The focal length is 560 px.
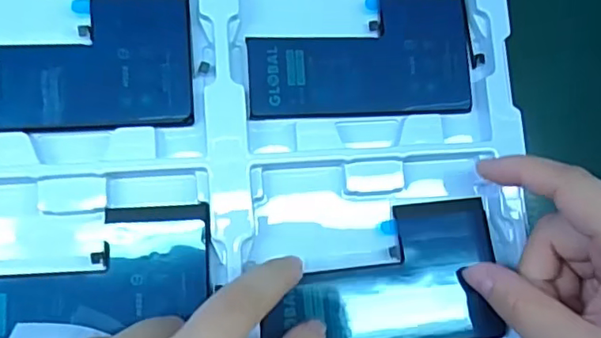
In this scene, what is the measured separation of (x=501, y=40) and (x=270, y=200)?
139 millimetres

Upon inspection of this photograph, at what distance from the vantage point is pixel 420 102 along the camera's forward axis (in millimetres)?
270

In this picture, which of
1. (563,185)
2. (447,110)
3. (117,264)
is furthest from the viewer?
(447,110)

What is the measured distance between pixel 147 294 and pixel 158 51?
110mm

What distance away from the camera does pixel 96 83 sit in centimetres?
25.4

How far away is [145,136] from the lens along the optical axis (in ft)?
0.83

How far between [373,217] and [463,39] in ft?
0.33

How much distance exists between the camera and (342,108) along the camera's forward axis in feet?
0.87

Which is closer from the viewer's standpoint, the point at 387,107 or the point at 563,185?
the point at 563,185

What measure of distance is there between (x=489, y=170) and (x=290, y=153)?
0.296 feet

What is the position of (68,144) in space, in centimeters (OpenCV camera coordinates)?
(-10.1, -1.1, 24.8)

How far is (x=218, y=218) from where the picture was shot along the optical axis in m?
0.25

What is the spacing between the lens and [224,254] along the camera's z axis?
24.7 centimetres

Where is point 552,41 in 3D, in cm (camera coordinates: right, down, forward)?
(19.5, -9.9, 42.7)

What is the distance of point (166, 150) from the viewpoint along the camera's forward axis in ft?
0.83

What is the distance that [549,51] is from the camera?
43.0 cm

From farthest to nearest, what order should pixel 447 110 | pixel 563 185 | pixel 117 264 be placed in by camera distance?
pixel 447 110
pixel 117 264
pixel 563 185

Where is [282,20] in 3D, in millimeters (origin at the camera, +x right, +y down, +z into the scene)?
(-8, -72, 272)

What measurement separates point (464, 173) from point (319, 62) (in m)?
0.09

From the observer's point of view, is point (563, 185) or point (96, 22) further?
point (96, 22)

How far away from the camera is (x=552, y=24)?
42.6cm

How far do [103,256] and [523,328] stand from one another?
180 millimetres
